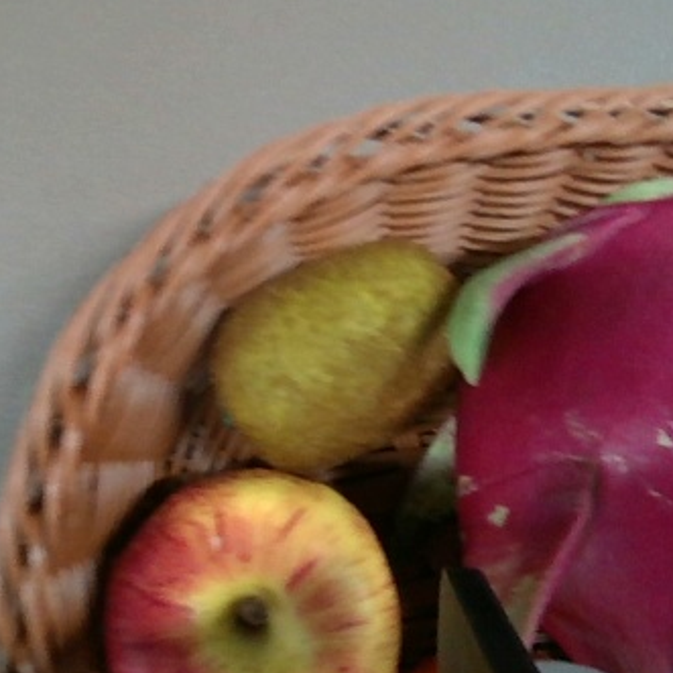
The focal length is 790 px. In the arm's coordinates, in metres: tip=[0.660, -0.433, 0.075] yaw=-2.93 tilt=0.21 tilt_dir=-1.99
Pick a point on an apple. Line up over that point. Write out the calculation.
Apple: pixel (249, 596)
Going straight down, the gripper lands at: (206, 601)
Error right in the image ≈ 0.009 m
Error up in the image ≈ 0.001 m
Image right, in the arm's axes = (cos(yaw), sin(yaw)) = (cos(-2.93), sin(-2.93)) = (-0.978, -0.210)
Image up, in the arm's axes = (-sin(yaw), cos(yaw)) = (0.210, -0.978)
Move = error right * image right + error up * image up = 0.009 * (-0.978, -0.210) + 0.001 * (0.210, -0.978) = (-0.009, -0.003) m
Target = tip + move = (0.660, -0.433) + (-0.009, -0.003) = (0.651, -0.436) m
Distance to move = sqrt((-0.009)^2 + (-0.003)^2) = 0.009 m
Lined up already (within 0.02 m)? 0.009 < 0.02, so yes
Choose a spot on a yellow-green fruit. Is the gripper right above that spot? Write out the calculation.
Yellow-green fruit: pixel (330, 356)
Going straight down, the gripper lands at: (206, 601)
Error right in the image ≈ 0.030 m
Error up in the image ≈ 0.054 m
Image right, in the arm's axes = (cos(yaw), sin(yaw)) = (cos(-2.93), sin(-2.93)) = (-0.978, -0.210)
Image up, in the arm's axes = (-sin(yaw), cos(yaw)) = (0.210, -0.978)
Move = error right * image right + error up * image up = 0.030 * (-0.978, -0.210) + 0.054 * (0.210, -0.978) = (-0.018, -0.059) m
Target = tip + move = (0.660, -0.433) + (-0.018, -0.059) = (0.642, -0.492) m
Distance to move = sqrt((-0.018)^2 + (-0.059)^2) = 0.062 m
Lined up (within 0.02 m)? 0.062 >= 0.02, so no
